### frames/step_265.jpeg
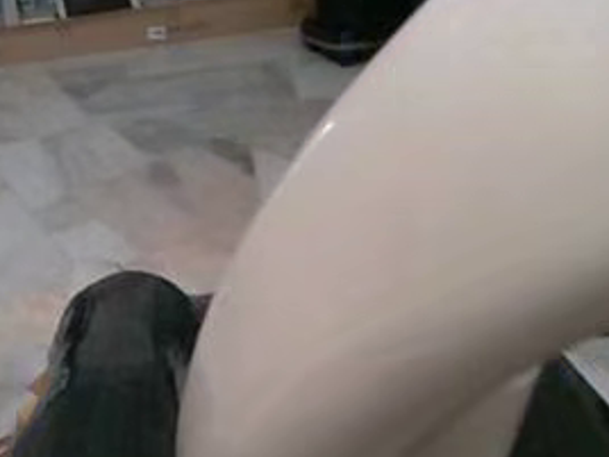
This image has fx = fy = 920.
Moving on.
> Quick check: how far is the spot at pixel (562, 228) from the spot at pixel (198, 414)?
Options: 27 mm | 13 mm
27 mm
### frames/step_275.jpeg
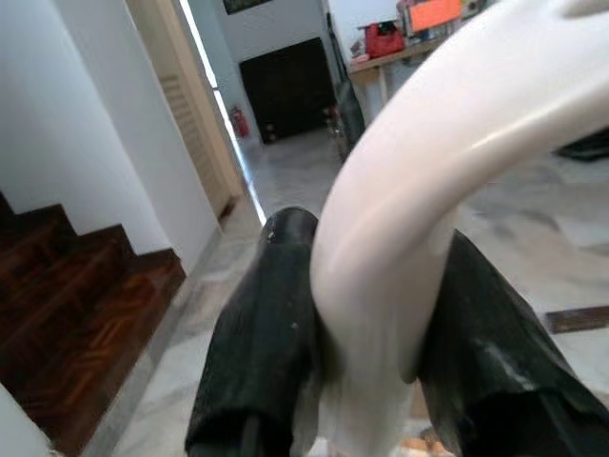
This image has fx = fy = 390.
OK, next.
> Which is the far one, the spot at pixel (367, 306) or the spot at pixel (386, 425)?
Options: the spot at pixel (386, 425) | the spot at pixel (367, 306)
the spot at pixel (386, 425)
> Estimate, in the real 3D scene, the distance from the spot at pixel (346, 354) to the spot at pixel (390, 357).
7 mm
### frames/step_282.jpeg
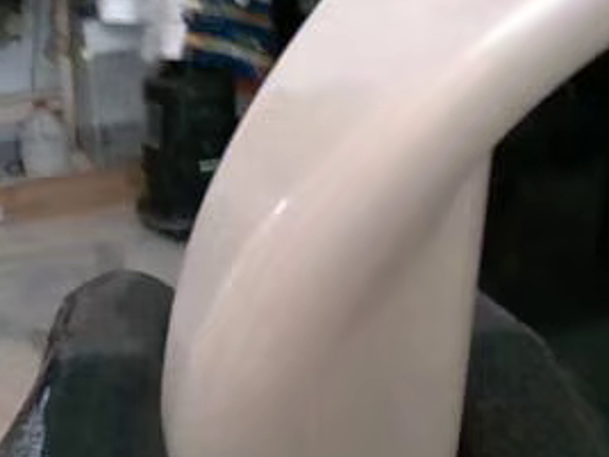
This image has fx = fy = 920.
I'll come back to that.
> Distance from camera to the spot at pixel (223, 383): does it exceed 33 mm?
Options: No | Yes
Yes
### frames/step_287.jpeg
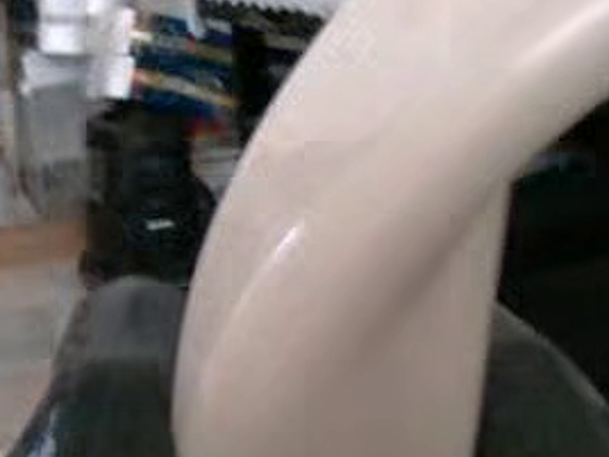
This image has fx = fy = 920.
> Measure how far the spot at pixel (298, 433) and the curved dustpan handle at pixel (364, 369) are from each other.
6 mm
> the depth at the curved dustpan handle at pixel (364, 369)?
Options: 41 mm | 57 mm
57 mm
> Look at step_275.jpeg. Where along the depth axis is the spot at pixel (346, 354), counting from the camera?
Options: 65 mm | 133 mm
65 mm
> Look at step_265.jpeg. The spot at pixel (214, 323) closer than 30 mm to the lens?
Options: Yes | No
No
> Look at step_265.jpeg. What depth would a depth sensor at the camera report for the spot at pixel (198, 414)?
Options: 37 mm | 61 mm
61 mm
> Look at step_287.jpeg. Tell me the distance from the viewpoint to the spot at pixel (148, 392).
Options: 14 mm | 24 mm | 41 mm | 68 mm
68 mm
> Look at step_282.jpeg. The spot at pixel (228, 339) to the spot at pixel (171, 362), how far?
7 mm
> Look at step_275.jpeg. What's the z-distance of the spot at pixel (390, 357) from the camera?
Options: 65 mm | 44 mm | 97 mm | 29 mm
65 mm
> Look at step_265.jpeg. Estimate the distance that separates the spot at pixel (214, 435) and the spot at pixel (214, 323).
8 mm
